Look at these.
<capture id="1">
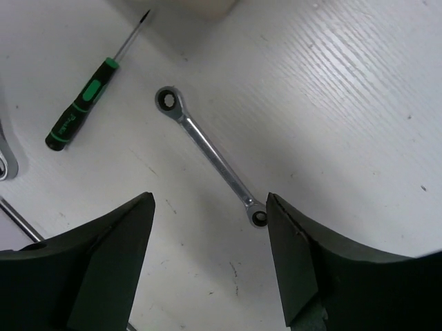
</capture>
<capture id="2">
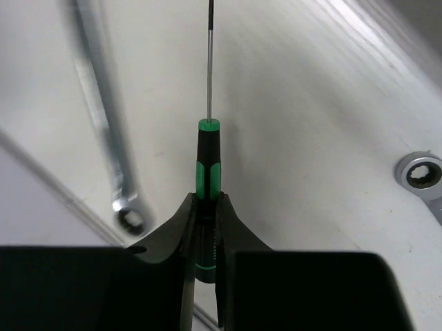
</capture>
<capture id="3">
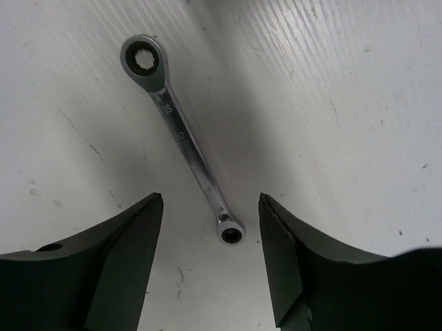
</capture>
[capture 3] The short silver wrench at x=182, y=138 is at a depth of 0.15 m.
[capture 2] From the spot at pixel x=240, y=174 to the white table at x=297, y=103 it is 0.06 m.
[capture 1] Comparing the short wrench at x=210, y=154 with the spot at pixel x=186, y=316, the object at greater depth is the spot at pixel x=186, y=316.
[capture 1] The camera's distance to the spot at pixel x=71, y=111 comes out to 0.23 m.
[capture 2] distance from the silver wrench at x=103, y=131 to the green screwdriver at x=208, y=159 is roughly 0.10 m
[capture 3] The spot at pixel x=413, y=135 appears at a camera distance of 0.15 m.
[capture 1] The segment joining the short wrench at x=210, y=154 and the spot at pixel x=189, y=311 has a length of 0.16 m.
